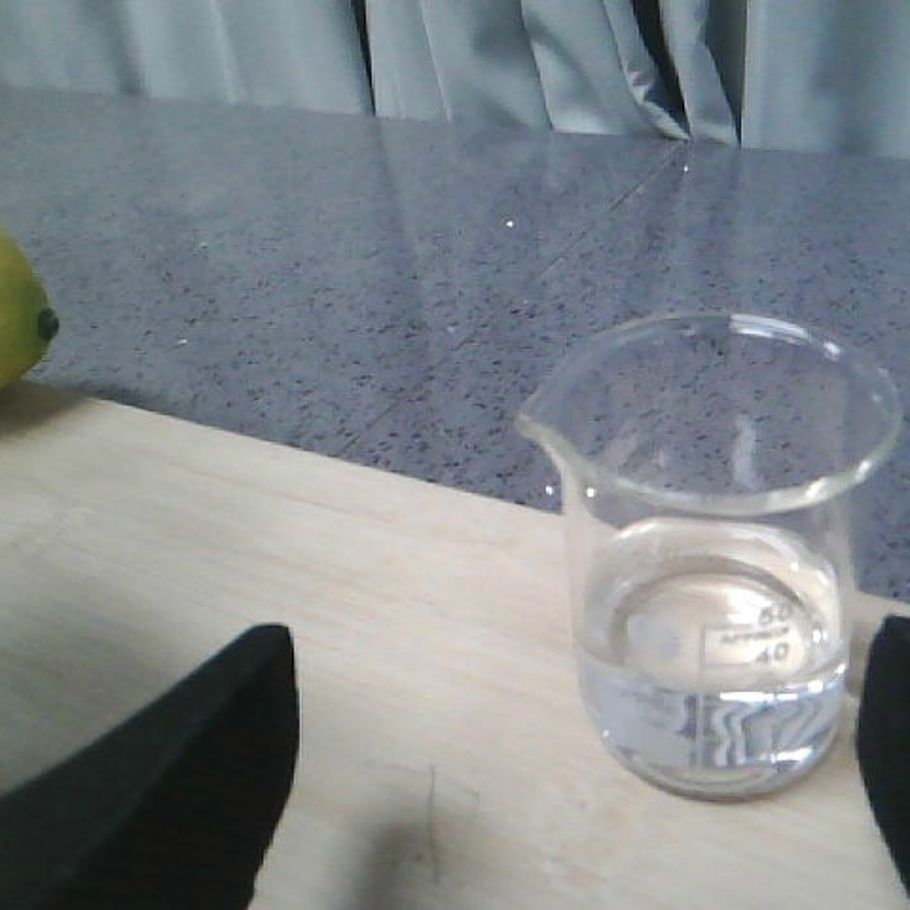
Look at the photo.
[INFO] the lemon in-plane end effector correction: left by 144 mm, up by 17 mm
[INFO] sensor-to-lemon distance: 235 mm
